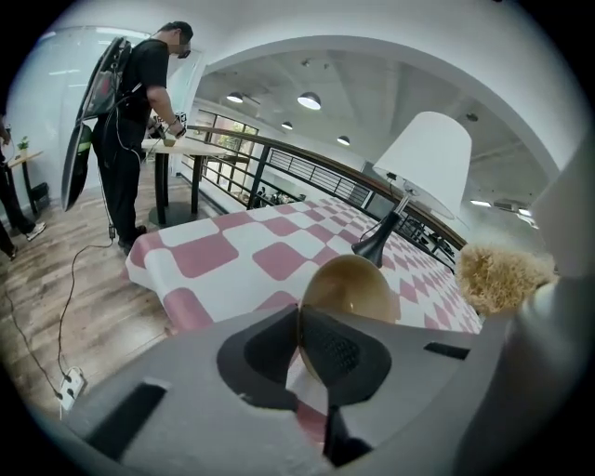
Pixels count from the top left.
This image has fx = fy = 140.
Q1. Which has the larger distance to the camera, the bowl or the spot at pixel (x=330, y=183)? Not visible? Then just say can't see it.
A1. The more distant is the spot at pixel (x=330, y=183).

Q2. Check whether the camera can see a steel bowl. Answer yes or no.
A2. no

